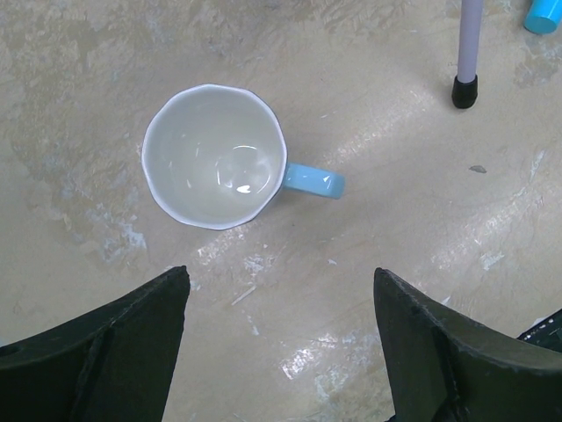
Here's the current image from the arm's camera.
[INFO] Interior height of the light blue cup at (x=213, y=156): 0.10 meters
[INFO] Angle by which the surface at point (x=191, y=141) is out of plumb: 9 deg
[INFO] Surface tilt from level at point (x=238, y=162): 16 deg
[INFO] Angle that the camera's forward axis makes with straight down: 4 deg
